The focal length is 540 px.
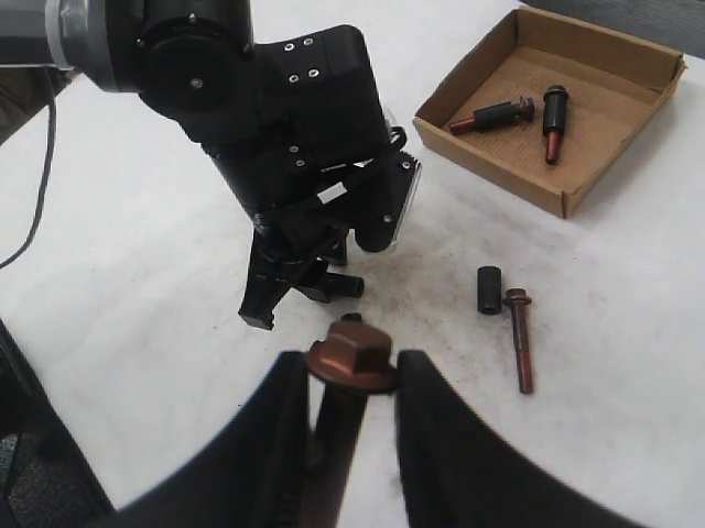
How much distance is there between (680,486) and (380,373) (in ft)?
1.037

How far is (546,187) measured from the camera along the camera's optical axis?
40.5 cm

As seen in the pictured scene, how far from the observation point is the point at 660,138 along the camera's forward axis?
437 mm

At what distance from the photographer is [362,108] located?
29.9cm

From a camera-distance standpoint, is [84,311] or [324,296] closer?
[324,296]

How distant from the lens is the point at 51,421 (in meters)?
0.500

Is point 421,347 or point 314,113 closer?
point 314,113

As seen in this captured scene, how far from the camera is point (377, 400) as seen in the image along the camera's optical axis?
413 mm

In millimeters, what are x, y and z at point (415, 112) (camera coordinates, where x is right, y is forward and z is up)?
(56, 484, 113)

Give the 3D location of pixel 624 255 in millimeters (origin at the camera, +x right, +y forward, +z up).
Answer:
(202, 404, -13)

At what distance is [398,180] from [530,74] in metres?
0.247

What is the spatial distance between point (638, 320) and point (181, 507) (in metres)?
0.386

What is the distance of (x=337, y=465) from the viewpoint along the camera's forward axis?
4.30 inches

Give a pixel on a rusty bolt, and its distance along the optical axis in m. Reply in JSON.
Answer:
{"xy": [349, 358], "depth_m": 0.107}

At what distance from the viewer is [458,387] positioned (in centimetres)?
39.8

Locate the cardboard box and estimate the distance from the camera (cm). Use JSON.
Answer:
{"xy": [618, 50], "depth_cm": 45.7}

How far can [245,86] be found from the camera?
0.887 ft

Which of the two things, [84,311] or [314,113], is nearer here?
[314,113]

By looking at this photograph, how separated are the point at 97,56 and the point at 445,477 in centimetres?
24.9
